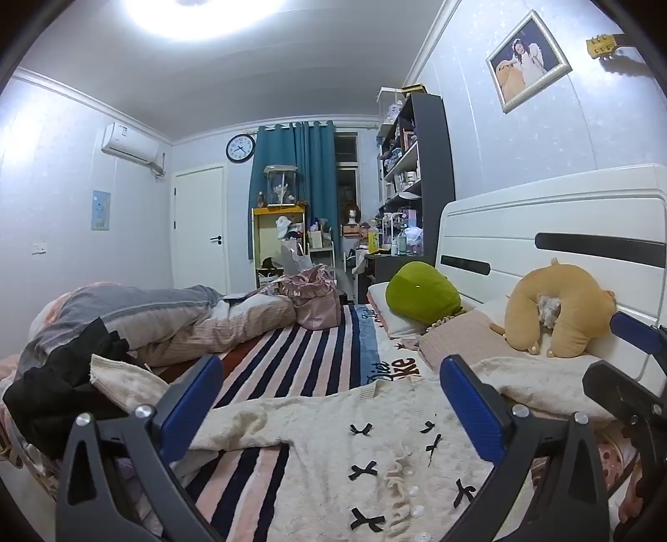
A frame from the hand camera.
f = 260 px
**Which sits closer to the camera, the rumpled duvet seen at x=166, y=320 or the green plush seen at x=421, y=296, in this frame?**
Of the rumpled duvet seen at x=166, y=320 and the green plush seen at x=421, y=296, the lower depth value goes to the rumpled duvet.

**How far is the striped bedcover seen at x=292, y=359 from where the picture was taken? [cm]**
The z-distance from the camera to the striped bedcover seen at x=292, y=359 is 86.6 centimeters.

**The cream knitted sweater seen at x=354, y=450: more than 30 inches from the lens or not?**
No.

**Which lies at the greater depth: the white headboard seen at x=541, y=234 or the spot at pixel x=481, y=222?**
Between the white headboard seen at x=541, y=234 and the spot at pixel x=481, y=222, the more distant from the lens is the spot at pixel x=481, y=222.

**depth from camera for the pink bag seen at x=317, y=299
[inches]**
In camera coordinates, the pink bag seen at x=317, y=299 has a depth of 45.5 inches.

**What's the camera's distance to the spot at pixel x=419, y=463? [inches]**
The spot at pixel x=419, y=463 has a depth from the camera of 14.2 inches.

